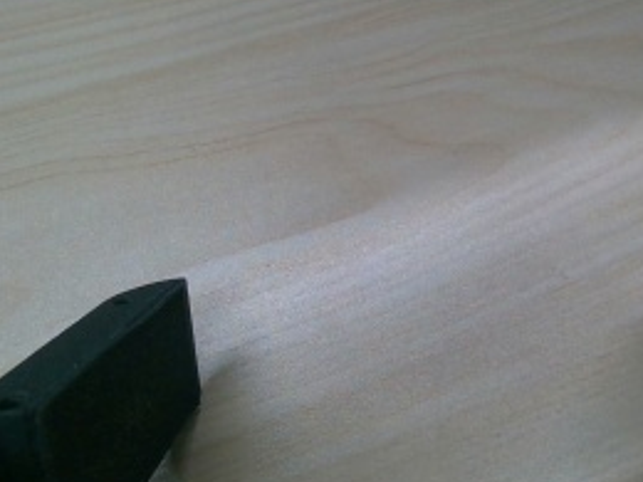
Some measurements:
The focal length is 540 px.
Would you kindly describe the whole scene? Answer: The photo shows a close view of a light surface with wood grain running across it. A dark, angular piece, probably a gripper finger, enters from the lower left. A soft band of light falls across the surface, and no separate objects are resting on it.
Tell me if the surface at (x=268, y=334) is beyond 0.081 m from the camera. Answer: Yes.
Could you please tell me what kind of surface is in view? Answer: A pale, wood-grained surface
The surface at (x=152, y=322) is how far from the camera? Reply in plain English. Answer: The surface at (x=152, y=322) sits about 0.092 m away.
Need depth of the wooden board at (x=394, y=149) from the camera. Reply in plain English. Answer: Its depth is about 0.180 m.
What's the distance from my viewpoint to the surface at (x=597, y=369)? Reply in plain English. Answer: Somewhere near 0.134 m.
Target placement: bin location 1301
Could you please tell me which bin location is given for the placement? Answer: Bin location 1301
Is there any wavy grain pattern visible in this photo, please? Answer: Yes, there is.
